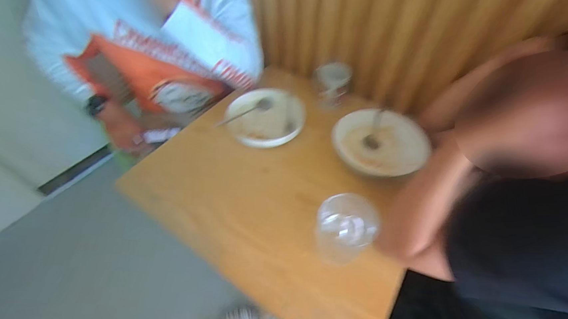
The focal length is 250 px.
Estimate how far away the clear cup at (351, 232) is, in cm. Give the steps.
Opposite edges: (346, 192), (346, 262)
True span parallel to the image plane ≈ 12.6 cm
Span in the image = 262 - 192 = 70 px
Distance from the camera = focal length * true span / span in the image = 250 * 12.6 / 70 = 45.0 cm
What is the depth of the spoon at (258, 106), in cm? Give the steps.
Opposite edges: (218, 123), (273, 104)
True span parallel to the image plane ≈ 15.4 cm
Span in the image = sqrt((273 - 218)^2 + (123 - 104)^2) = 58 px
Distance from the camera = focal length * true span / span in the image = 250 * 15.4 / 58 = 66.4 cm
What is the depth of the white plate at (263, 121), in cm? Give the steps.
Opposite edges: (223, 119), (305, 119)
True span parallel to the image plane ≈ 21.8 cm
Span in the image = 305 - 223 = 82 px
Distance from the camera = focal length * true span / span in the image = 250 * 21.8 / 82 = 66.5 cm
